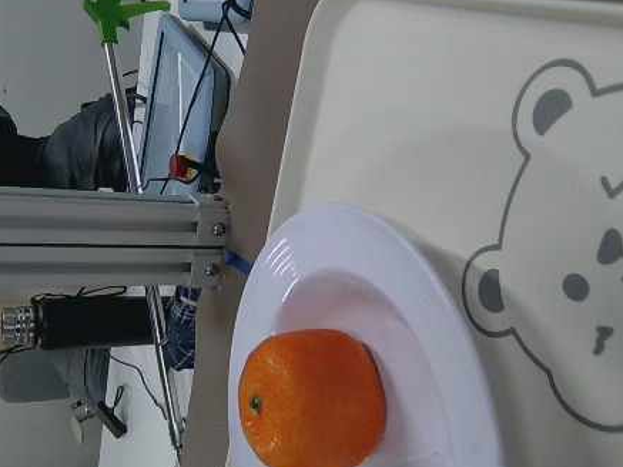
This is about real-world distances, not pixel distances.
What's the length of the vector from the spot at pixel (123, 422) to the spot at pixel (606, 390)? Roughly is fine. Write numbers in words.

one hundred thirteen centimetres

What's the length of the vector from the spot at pixel (183, 64) to the spot at pixel (294, 103)? Roughly is fine. Write numbers in words.

fifty-two centimetres

What's the length of the vector from the spot at pixel (593, 395) to the spot at pixel (217, 375)? Roughly is fine. Write numbers in words.

thirty-four centimetres

How far away does the spot at pixel (606, 390) sit from the point where this was shot? Roughly is fine. Write numbers in words.

twenty-one centimetres

Give the depth of the spot at pixel (294, 103) relative to the camera. Roughly is fine. Write numbers in words.

thirty-eight centimetres

I want to know how far the spot at pixel (217, 375) is from the camera. Roughly is fine. Write numbers in words.

fifty centimetres

